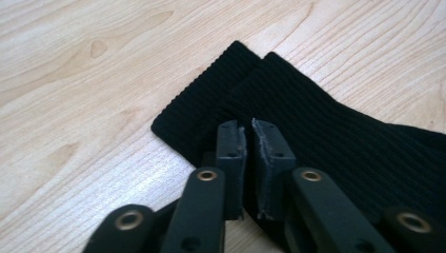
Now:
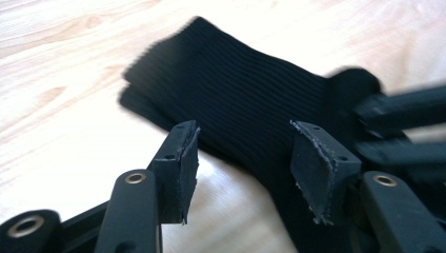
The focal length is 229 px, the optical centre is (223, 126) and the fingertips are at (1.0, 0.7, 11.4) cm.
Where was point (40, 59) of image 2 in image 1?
[44, 106]
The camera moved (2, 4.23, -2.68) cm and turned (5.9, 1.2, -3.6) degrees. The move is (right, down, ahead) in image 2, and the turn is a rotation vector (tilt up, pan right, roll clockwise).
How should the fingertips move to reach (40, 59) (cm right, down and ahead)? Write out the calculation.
In image 1: (44, 106)
Lens distortion: small
Corrected for the turn = (44, 106) rotated by (-5.9, -1.2, 3.6) degrees = (38, 118)
Parallax in y = 118 − 59 = 59 px
Pixels from centre = 118 − 126 = -8 px
Depth = (focal length × move down − pixels from centre × move ahead) / parallax = (229 × 4.23 − (-8) × (-2.68)) / 59 = (968.67 − 21.44) / 59 = 947.23 / 59 = 16.1 cm
Right of the camera ≈ -13.0 cm
Down from the camera ≈ -4.8 cm
Offset = (right, down, depth) − fingertips = (-13.0, -4.8, 16.1) − (1.0, 0.7, 11.4) = (-14.0, -5.5, 4.7) cm
Is that point where the fingertips would close? no
